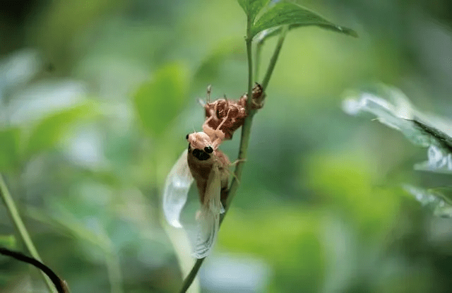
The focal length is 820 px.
[INFO] the green leaf at (162,98) camera distance: 40 cm.
[INFO] depth to point (223,123): 28 cm.
[INFO] point (223,123) ↔ the green leaf at (162,98) distance: 13 cm.
[INFO] estimated depth of point (61,97): 42 cm.
